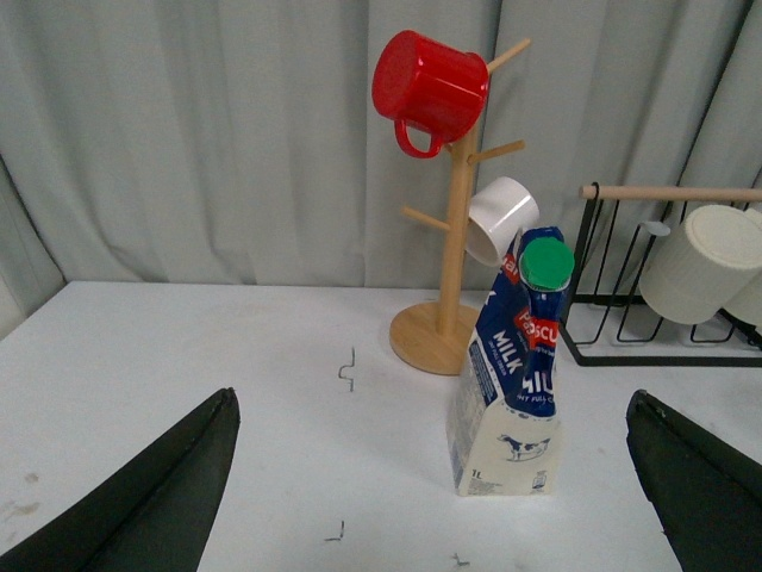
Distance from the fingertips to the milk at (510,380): 234mm.
